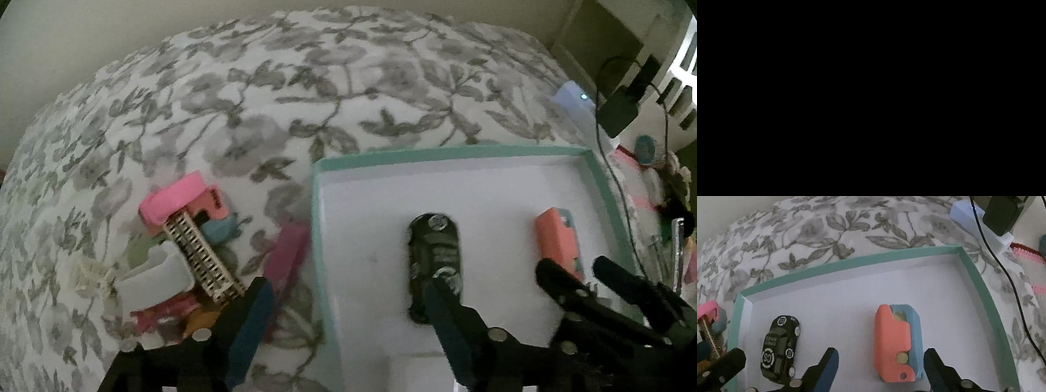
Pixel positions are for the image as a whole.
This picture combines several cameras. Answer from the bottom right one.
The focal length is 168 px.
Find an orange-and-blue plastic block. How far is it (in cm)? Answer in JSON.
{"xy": [896, 343], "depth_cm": 13.7}
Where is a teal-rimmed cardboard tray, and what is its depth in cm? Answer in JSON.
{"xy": [977, 276], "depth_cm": 16.0}
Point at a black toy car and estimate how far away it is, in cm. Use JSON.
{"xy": [779, 348], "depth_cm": 13.5}
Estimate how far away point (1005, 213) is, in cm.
15.5
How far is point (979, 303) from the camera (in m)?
0.163
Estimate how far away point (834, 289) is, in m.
0.188
